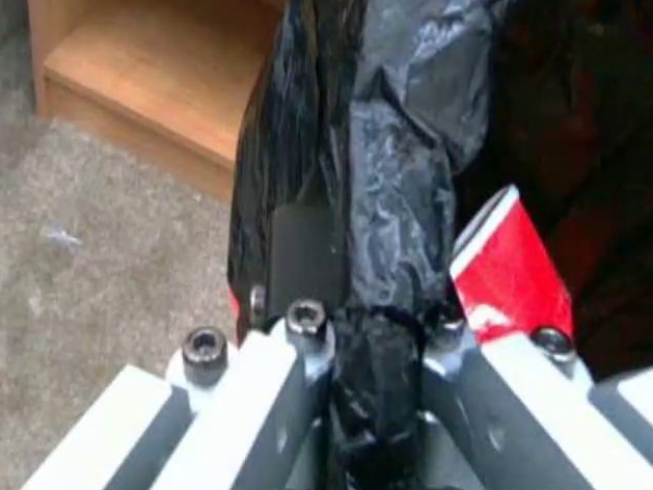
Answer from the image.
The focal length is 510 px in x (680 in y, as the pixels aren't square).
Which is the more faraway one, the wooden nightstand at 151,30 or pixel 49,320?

The wooden nightstand at 151,30, I'd say.

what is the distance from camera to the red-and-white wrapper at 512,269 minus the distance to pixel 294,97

It's 14 cm deeper.

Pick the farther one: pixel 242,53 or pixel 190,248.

Pixel 242,53 is more distant.

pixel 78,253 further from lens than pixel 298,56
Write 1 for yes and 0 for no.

1

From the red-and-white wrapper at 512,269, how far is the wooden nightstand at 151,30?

Close to 58 cm.

